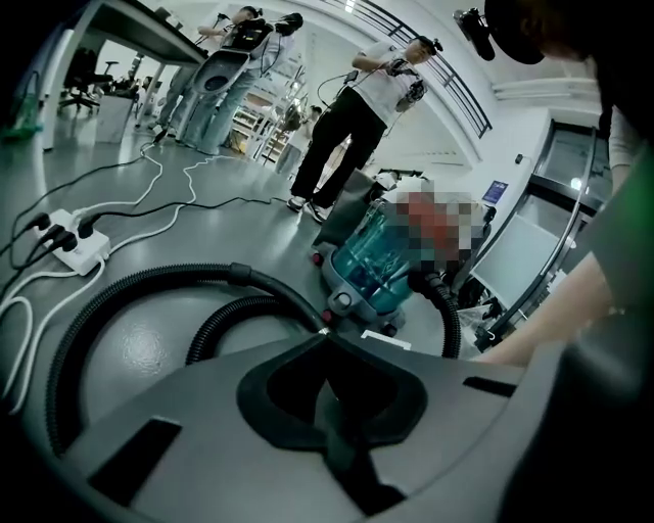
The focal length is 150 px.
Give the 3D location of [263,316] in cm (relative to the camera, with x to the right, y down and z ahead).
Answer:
(-14.9, 13.5, 33.8)

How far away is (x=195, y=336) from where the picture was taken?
0.201 metres

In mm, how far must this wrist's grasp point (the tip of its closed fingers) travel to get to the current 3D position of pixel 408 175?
6033

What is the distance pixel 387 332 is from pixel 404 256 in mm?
298

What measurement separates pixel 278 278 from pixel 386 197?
404 millimetres

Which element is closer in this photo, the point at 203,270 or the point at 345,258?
the point at 203,270

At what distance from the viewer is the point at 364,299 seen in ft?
1.404

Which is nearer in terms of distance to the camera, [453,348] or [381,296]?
[453,348]

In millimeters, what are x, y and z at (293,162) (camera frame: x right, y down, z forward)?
(-631, -1872, 2696)

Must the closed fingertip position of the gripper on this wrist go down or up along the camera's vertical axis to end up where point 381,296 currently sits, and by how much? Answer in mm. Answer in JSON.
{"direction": "down", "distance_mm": 56}

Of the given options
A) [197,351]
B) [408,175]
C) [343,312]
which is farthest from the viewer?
[408,175]

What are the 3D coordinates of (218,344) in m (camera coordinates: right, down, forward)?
(-0.200, 0.160, 0.231)

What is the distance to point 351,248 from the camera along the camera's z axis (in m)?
0.461

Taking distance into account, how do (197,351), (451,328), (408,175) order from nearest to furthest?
1. (197,351)
2. (451,328)
3. (408,175)

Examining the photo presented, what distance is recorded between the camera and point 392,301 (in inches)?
16.87

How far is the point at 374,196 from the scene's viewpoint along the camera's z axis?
22.49 inches

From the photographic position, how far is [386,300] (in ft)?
1.399

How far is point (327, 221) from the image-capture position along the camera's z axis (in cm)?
63.0

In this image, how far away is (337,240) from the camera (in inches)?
25.83

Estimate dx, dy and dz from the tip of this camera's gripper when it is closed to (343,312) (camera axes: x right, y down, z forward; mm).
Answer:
(39, 90, 291)

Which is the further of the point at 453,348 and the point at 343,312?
the point at 343,312

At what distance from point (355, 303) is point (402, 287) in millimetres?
142

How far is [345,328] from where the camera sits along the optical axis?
439 mm

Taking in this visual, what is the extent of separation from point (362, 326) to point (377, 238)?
0.292m

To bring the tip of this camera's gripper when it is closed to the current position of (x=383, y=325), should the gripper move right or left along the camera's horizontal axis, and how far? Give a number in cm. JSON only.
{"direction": "right", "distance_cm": 21.0}

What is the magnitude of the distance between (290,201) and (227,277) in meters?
0.849

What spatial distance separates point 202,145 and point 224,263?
1336 mm
